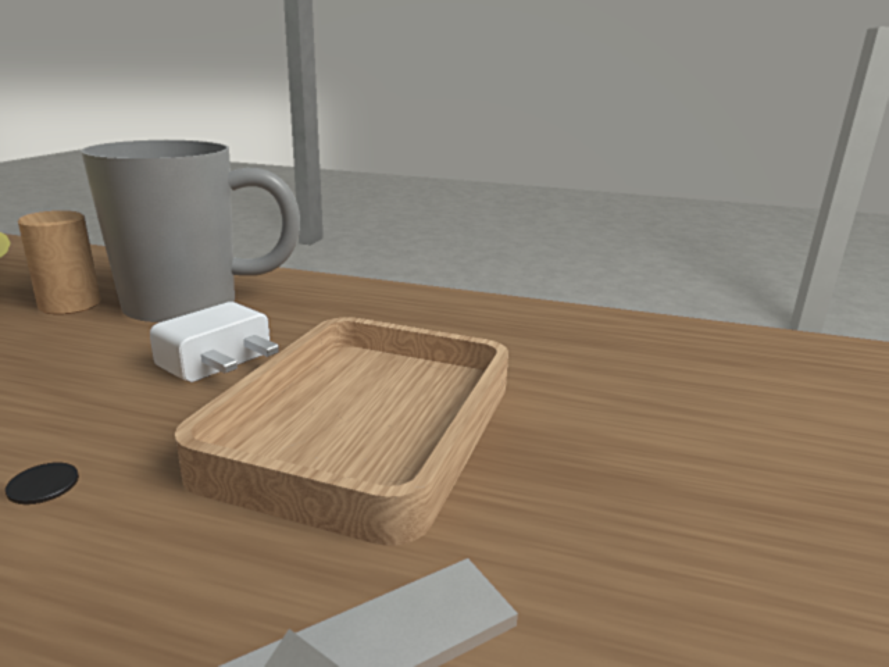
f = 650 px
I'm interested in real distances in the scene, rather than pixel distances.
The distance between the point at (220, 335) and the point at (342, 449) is 9.4 centimetres.
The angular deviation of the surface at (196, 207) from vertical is 4°.
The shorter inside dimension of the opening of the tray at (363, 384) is 8.0 centimetres.
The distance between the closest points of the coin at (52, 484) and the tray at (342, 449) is 3.4 centimetres.
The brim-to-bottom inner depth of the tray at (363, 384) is 1.3 centimetres.
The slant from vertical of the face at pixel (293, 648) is 60°.
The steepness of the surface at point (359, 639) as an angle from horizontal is 0°.
